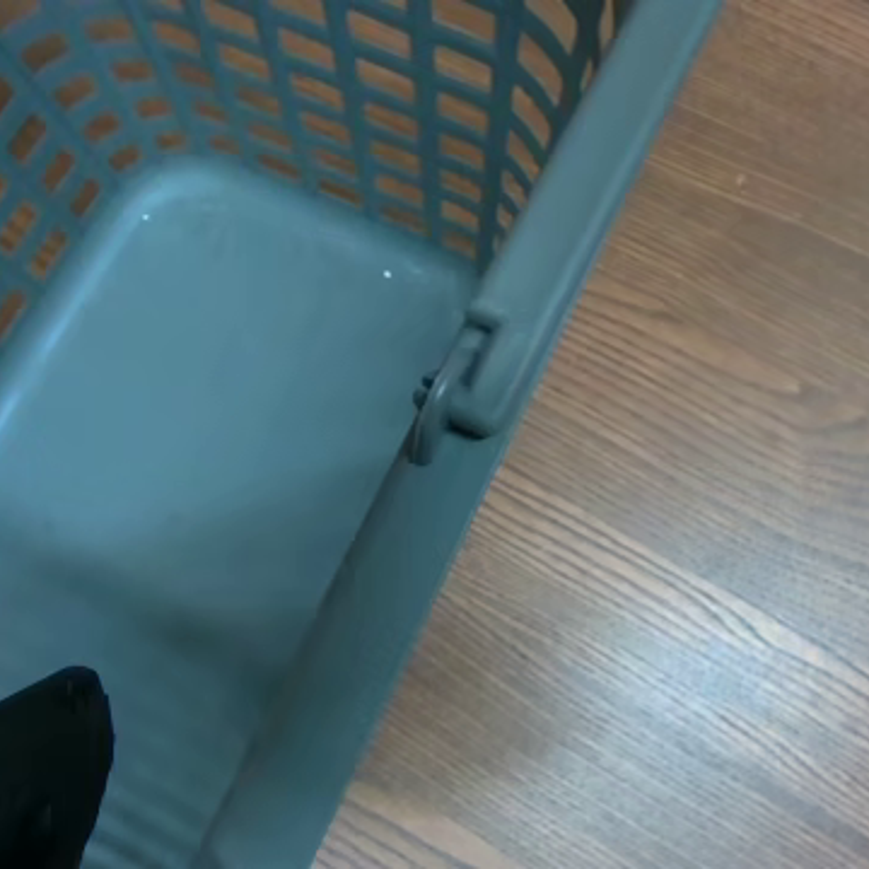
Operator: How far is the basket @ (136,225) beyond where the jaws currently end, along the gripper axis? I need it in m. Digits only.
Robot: 0.354
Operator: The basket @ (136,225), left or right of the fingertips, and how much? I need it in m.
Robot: left: 0.203
